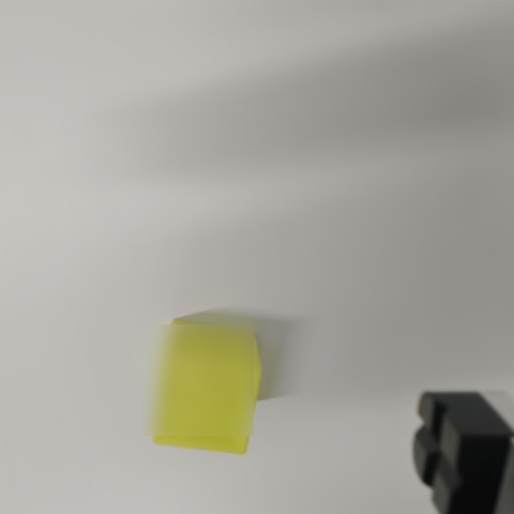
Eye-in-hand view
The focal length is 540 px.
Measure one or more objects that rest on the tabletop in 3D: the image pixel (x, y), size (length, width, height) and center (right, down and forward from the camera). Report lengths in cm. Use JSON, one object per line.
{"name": "yellow block", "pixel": [211, 374], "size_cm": [6.0, 5.5, 5.8], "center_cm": [-3.0, 7.7, 32.4]}

